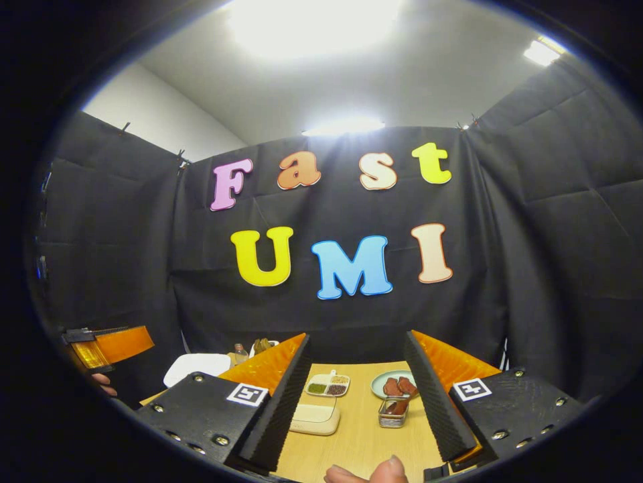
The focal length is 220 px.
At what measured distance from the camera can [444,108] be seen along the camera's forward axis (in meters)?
1.940

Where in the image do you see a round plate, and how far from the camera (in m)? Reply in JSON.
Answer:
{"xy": [383, 378], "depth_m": 0.630}

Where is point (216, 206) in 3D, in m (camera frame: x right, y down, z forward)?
(-0.609, -0.225, 1.110)

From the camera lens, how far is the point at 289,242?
1.021m

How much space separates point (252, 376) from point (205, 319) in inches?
47.63

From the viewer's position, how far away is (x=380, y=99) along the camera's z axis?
205.0cm

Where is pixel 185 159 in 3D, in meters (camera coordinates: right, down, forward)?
(-1.077, -0.706, 1.297)

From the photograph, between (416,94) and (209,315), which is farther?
(416,94)

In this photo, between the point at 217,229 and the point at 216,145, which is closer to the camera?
the point at 217,229

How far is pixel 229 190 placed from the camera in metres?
1.116

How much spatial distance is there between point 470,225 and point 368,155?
2.194ft

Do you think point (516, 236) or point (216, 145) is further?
point (216, 145)

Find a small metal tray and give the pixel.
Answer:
(394,412)

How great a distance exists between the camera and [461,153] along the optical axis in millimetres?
944

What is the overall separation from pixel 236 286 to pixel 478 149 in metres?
1.563

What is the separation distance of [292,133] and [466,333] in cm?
338.1

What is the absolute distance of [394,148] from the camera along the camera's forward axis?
3.385 feet

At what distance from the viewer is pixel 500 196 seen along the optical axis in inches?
29.41

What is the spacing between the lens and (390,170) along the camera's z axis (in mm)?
1006
